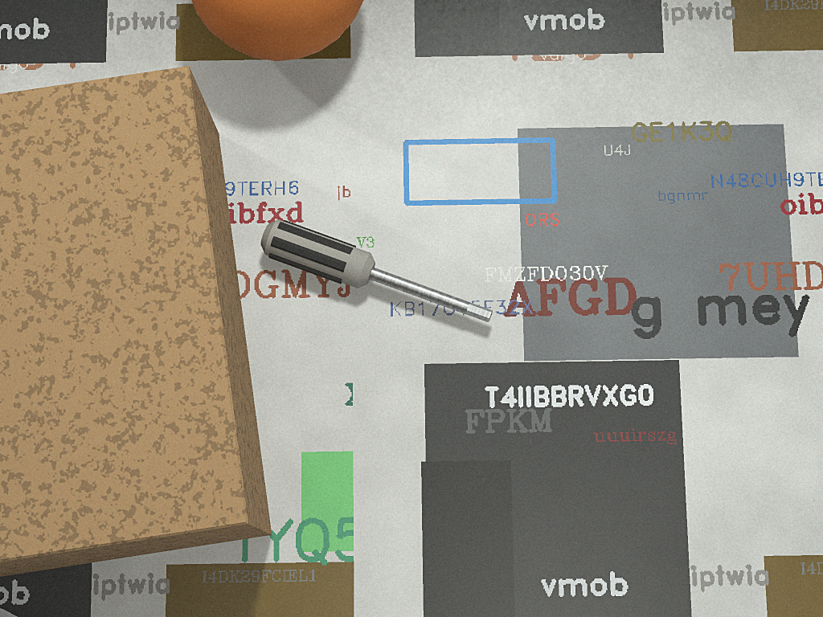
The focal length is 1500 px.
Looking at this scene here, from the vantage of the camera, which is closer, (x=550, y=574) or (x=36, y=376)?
(x=36, y=376)

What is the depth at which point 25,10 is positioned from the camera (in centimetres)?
64.8

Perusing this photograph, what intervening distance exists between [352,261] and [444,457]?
88mm

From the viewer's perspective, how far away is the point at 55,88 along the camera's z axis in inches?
21.85

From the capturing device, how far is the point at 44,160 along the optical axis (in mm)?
550

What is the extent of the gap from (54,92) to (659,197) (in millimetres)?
249

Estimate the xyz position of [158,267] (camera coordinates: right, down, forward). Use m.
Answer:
(-0.091, -0.015, 0.541)

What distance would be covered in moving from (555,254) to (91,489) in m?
0.216

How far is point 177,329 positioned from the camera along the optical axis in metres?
0.537

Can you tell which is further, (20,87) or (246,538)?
(20,87)

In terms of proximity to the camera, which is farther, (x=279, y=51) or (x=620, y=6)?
(x=620, y=6)

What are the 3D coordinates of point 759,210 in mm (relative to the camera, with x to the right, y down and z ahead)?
(145, -41, 627)

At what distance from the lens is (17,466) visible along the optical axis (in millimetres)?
528

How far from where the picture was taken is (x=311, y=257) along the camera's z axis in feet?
1.996

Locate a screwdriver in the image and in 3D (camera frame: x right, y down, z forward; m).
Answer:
(348, 264), at (-0.026, -0.018, 0.608)

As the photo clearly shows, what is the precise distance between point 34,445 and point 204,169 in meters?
0.118

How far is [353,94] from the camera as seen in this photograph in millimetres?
639

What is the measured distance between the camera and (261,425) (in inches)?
24.07
